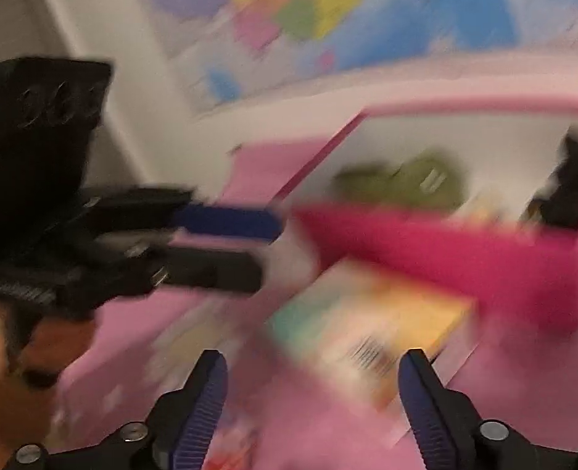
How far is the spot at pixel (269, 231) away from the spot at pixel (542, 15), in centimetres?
31.0 centimetres
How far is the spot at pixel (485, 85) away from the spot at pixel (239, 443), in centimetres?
40.3 centimetres
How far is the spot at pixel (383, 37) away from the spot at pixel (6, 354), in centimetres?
47.1 centimetres
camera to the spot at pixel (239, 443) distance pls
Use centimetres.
24.4 centimetres
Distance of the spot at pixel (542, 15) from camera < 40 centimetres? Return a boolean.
true
